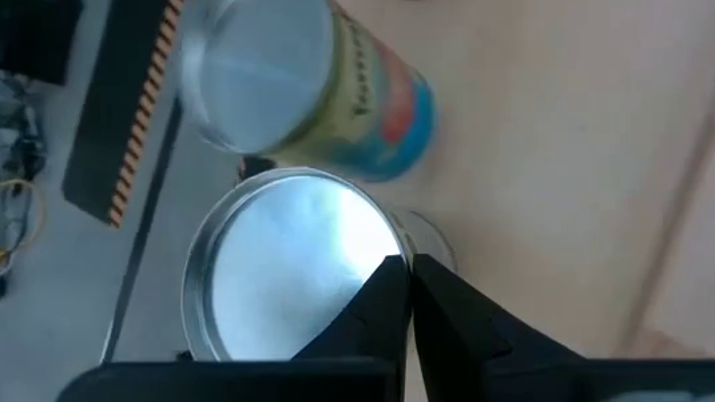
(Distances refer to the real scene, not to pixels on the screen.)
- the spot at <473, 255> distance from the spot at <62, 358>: 247 cm
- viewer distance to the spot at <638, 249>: 17 cm
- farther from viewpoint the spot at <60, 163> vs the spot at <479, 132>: the spot at <60, 163>
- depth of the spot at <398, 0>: 23 cm
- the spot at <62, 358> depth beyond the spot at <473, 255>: 187 cm
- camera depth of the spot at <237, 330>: 13 cm
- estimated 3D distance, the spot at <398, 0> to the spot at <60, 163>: 245 cm
